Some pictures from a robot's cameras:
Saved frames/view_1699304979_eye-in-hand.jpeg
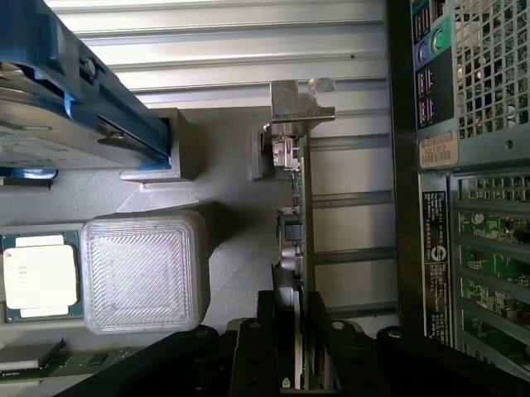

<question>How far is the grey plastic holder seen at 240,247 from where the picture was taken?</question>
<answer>Judging by eye, the grey plastic holder seen at 240,247 is 0.22 metres from the camera.</answer>
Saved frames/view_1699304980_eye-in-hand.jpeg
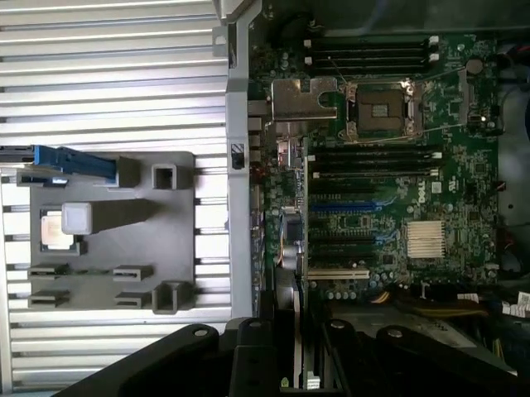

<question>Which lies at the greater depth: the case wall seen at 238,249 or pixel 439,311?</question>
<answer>As for the case wall seen at 238,249 and pixel 439,311, the farther away is pixel 439,311.</answer>
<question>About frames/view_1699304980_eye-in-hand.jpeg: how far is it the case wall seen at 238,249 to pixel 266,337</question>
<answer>Straight-line distance, the case wall seen at 238,249 to pixel 266,337: 0.15 metres.</answer>
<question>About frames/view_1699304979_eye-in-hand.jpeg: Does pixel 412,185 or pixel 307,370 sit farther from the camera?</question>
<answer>Of pixel 412,185 and pixel 307,370, the more distant from the viewpoint is pixel 412,185.</answer>
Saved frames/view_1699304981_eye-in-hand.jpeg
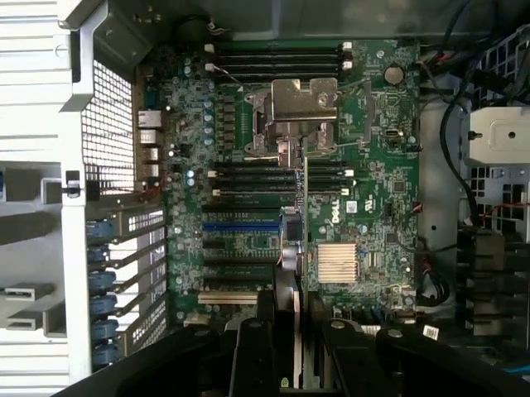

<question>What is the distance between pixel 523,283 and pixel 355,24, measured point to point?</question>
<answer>A string stretched from pixel 523,283 to pixel 355,24 would measure 0.29 metres.</answer>
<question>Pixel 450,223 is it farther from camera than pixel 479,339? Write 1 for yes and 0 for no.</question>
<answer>1</answer>
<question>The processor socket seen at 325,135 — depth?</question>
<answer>Along the camera's viewing axis, the processor socket seen at 325,135 is 0.35 metres out.</answer>
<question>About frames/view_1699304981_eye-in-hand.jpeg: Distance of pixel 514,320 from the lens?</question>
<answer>Looking through the camera, pixel 514,320 is about 0.29 metres away.</answer>
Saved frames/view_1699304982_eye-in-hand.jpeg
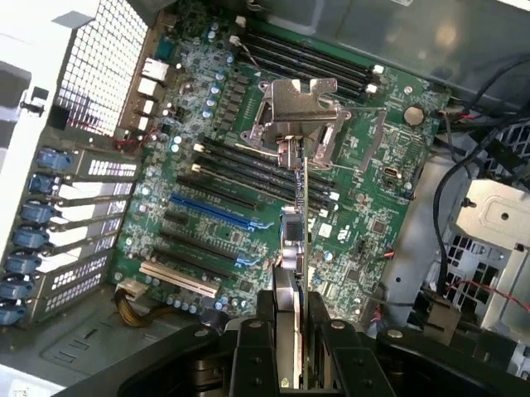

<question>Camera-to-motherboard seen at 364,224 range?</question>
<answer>The camera is separated from the motherboard seen at 364,224 by 0.35 metres.</answer>
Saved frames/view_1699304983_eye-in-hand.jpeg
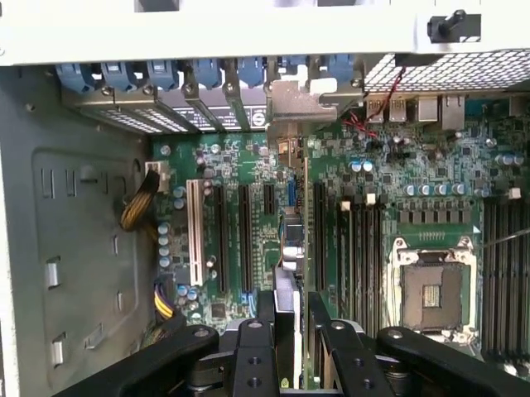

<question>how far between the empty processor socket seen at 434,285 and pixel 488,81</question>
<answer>The distance from the empty processor socket seen at 434,285 to pixel 488,81 is 0.16 metres.</answer>
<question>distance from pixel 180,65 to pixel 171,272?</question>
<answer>The real-world distance between pixel 180,65 and pixel 171,272 is approximately 0.18 metres.</answer>
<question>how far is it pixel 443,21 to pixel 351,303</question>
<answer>Pixel 443,21 and pixel 351,303 sit about 0.22 metres from each other.</answer>
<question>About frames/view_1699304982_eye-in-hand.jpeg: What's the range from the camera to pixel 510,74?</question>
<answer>Pixel 510,74 appears at a camera distance of 0.28 metres.</answer>
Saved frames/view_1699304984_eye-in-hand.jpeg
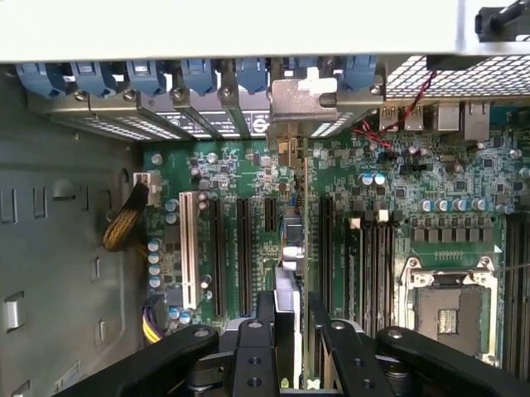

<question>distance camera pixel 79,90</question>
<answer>The range from the camera to pixel 79,90 is 0.13 metres.</answer>
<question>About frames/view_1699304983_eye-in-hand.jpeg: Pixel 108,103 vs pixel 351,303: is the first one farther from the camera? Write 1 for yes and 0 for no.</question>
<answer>0</answer>
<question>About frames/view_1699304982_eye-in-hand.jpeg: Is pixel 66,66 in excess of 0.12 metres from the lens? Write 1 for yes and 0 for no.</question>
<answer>1</answer>
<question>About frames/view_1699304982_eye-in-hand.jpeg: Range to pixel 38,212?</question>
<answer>The distance between the camera and pixel 38,212 comes out to 0.23 metres.</answer>
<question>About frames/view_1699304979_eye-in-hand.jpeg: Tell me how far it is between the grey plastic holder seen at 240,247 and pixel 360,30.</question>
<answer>The 3D distance between the grey plastic holder seen at 240,247 and pixel 360,30 comes to 0.17 metres.</answer>
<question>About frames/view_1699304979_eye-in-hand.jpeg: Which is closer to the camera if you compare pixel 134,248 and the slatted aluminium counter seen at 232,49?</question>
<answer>Depth-wise, of pixel 134,248 and the slatted aluminium counter seen at 232,49, the nearer is pixel 134,248.</answer>
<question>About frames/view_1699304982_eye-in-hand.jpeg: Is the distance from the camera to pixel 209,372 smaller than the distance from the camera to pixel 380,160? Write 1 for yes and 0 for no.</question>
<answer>1</answer>
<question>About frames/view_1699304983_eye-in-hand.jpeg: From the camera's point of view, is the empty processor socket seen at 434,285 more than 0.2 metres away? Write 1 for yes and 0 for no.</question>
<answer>1</answer>
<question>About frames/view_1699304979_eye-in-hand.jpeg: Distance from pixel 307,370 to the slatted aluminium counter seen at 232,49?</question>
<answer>The segment joining the slatted aluminium counter seen at 232,49 and pixel 307,370 has a length of 0.20 metres.</answer>
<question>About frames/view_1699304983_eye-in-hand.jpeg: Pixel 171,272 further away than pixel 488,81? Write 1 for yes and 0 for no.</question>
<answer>1</answer>
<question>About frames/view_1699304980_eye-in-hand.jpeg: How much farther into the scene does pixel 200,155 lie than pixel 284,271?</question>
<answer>The extra depth of pixel 200,155 over pixel 284,271 is 0.28 metres.</answer>
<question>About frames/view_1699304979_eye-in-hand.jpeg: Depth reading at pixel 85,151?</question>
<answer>The estimated depth of pixel 85,151 from the camera is 0.14 metres.</answer>
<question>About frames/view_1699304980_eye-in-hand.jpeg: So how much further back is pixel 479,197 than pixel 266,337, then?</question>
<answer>Along the optical axis, pixel 479,197 is offset behind pixel 266,337 by 0.29 metres.</answer>
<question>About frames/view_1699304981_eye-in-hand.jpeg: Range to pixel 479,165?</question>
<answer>The depth of pixel 479,165 is 0.29 metres.</answer>
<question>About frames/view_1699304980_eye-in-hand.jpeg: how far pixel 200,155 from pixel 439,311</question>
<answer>Pixel 200,155 and pixel 439,311 are 0.32 metres apart.</answer>
